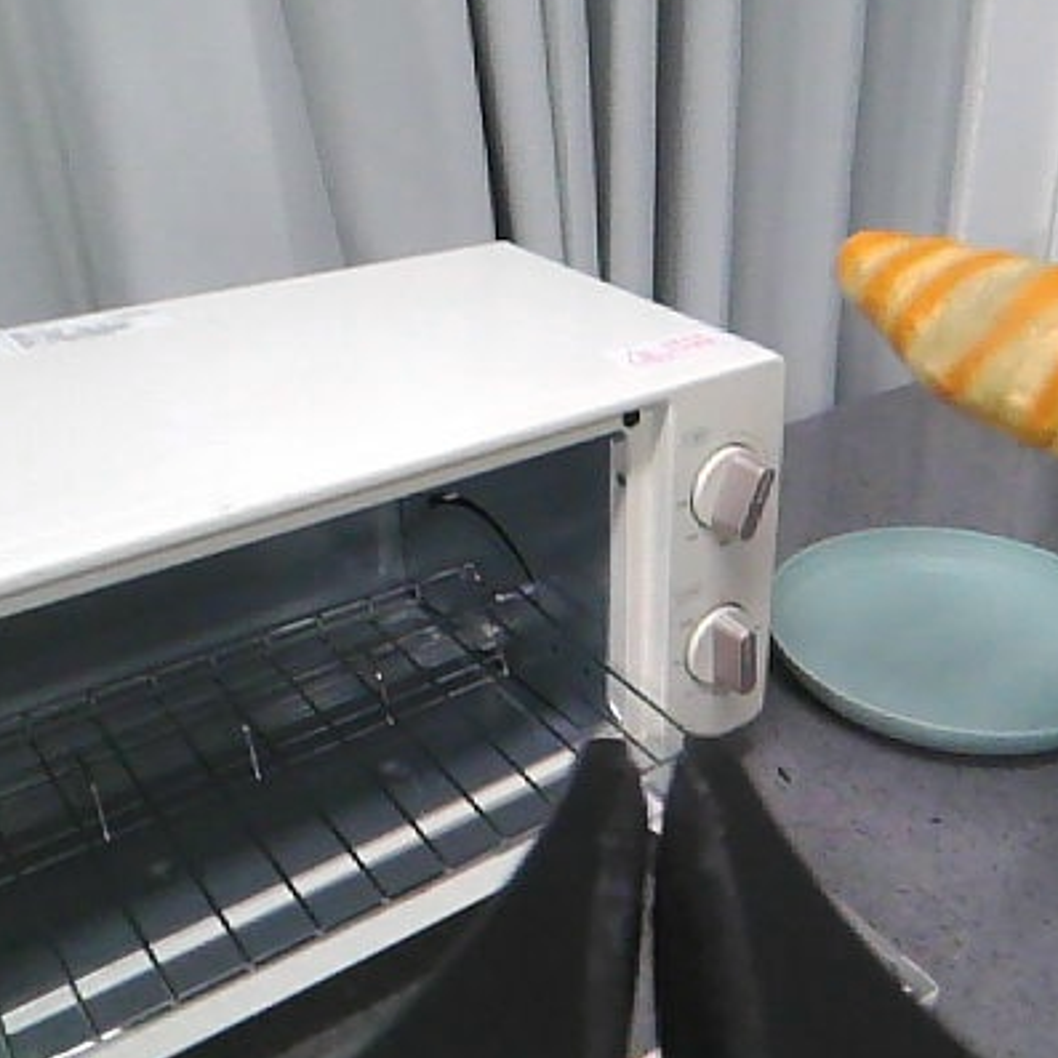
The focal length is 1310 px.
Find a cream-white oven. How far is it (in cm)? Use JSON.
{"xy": [283, 446], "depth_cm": 42.9}
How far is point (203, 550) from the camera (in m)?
0.396
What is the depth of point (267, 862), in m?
0.485
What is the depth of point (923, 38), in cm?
93.1
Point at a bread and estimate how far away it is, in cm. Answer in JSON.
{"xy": [990, 342], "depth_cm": 46.5}
